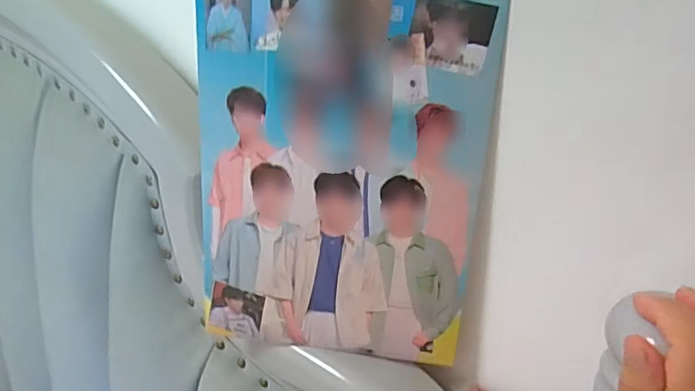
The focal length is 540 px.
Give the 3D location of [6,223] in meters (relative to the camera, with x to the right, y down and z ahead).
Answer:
(-0.415, 0.034, 0.658)

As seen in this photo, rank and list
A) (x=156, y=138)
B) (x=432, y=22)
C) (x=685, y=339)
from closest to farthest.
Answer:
1. (x=685, y=339)
2. (x=432, y=22)
3. (x=156, y=138)

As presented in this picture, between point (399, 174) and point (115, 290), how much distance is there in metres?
0.374

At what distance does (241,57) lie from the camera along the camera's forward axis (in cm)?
37.8

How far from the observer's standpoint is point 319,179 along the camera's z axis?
1.290 ft

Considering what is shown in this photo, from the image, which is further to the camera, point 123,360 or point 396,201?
point 123,360

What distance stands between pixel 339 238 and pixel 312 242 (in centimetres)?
2.1

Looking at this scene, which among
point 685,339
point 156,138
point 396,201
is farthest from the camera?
point 156,138

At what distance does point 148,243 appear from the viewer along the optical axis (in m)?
0.568

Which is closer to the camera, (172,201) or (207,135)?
(207,135)

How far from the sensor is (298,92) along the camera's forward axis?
38.1 cm

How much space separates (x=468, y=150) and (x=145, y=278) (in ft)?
1.239

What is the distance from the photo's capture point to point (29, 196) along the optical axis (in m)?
0.617

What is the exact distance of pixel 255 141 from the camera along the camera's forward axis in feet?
1.292

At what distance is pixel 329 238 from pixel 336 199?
32mm

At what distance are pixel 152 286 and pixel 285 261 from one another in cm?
22.2

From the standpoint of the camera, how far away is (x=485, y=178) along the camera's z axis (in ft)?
1.256

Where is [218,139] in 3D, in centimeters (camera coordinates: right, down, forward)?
(-9.5, -4.1, 39.8)

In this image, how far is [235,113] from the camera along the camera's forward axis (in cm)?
38.7

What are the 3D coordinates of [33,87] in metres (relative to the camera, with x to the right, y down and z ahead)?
(-0.364, -0.124, 0.633)

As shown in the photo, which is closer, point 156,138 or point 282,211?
point 282,211

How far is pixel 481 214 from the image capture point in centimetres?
39.2

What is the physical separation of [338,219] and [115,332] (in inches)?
13.47
